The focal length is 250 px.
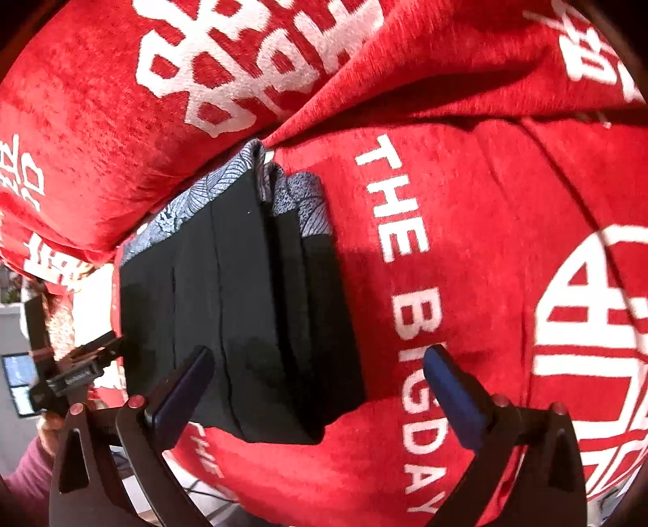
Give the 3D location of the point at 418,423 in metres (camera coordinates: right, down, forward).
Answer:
(0.069, 0.101, 0.141)

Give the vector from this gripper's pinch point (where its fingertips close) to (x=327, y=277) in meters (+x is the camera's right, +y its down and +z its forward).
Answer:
(0.004, -0.036, 0.012)

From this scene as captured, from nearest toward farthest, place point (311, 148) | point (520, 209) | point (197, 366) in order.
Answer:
1. point (197, 366)
2. point (520, 209)
3. point (311, 148)

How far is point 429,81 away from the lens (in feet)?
0.422

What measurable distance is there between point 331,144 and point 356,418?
21.4 centimetres

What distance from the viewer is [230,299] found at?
13.6cm

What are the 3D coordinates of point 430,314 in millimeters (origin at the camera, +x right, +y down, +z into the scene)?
(72, 24, 148)

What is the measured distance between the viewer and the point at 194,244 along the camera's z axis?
160 millimetres

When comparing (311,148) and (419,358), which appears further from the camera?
(311,148)

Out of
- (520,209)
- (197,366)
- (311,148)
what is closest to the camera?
(197,366)

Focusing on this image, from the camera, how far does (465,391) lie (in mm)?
69

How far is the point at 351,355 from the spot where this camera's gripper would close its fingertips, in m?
0.023

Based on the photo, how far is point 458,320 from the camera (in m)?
0.141

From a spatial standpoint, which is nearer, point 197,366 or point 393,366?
point 197,366

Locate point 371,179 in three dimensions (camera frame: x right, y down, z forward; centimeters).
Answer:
(3.9, -7.1, 17.2)

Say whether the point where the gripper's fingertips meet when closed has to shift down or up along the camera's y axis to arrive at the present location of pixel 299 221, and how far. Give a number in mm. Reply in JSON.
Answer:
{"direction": "up", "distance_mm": 68}

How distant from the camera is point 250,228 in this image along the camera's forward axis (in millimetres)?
132

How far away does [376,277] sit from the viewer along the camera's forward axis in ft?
0.540

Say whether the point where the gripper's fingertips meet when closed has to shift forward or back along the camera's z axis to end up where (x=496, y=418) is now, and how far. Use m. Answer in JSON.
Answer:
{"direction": "back", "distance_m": 0.076}

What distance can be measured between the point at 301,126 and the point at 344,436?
9.62 inches

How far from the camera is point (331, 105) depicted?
145 mm

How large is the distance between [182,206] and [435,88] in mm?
215

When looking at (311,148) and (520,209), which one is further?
(311,148)

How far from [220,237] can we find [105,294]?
558 mm

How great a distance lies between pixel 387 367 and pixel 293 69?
21.0 centimetres

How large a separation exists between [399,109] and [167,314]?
25.6 cm

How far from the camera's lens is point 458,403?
69mm
